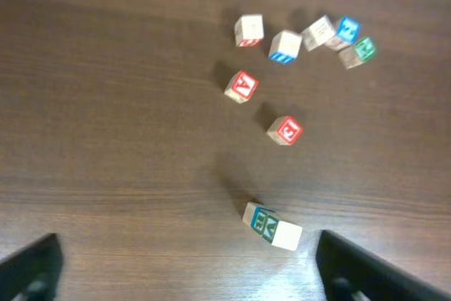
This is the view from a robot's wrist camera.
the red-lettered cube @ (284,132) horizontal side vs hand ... right
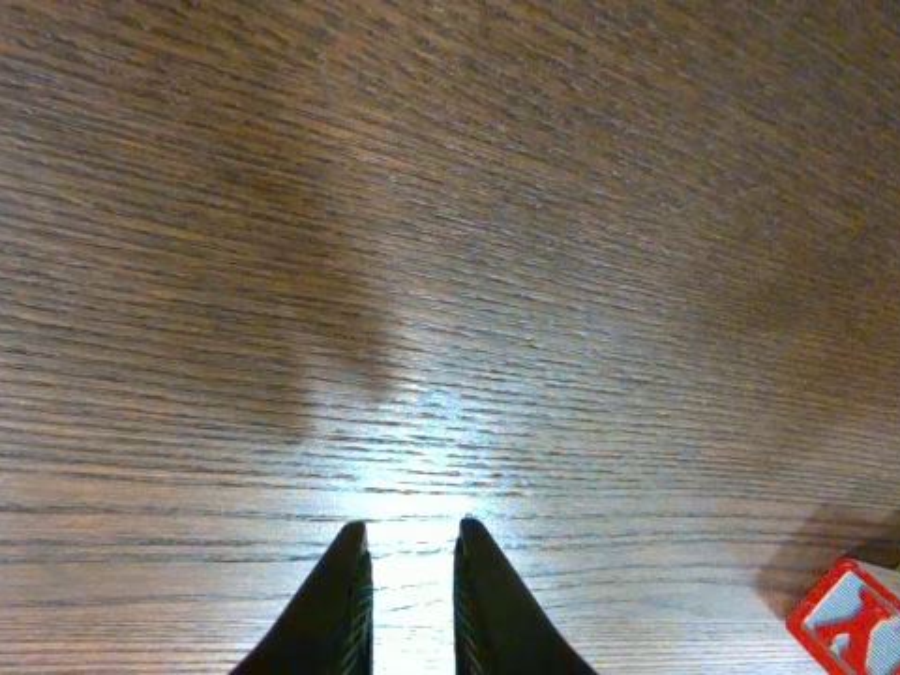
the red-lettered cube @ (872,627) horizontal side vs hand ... right
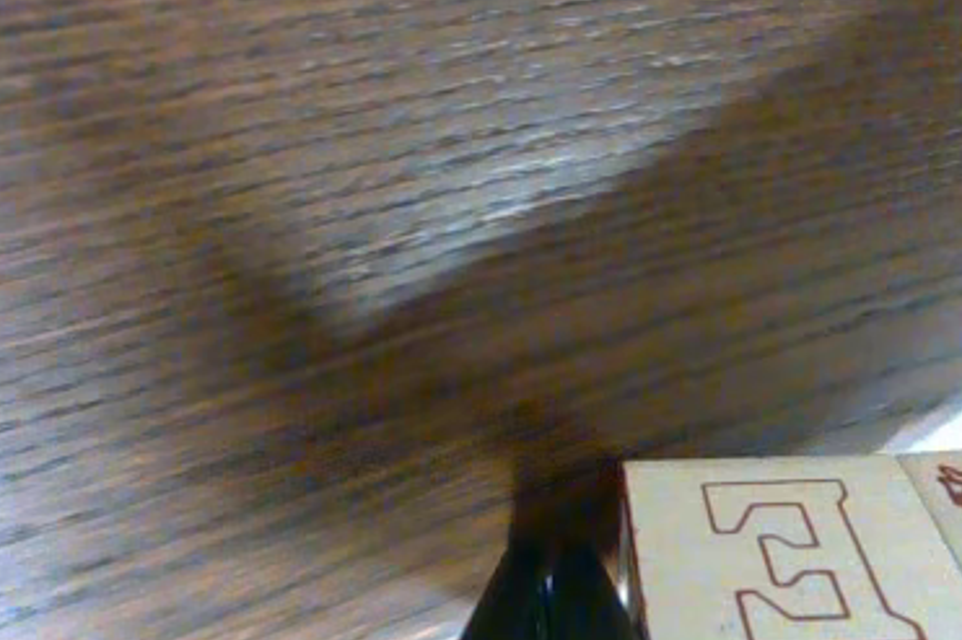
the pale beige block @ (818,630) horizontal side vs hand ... right
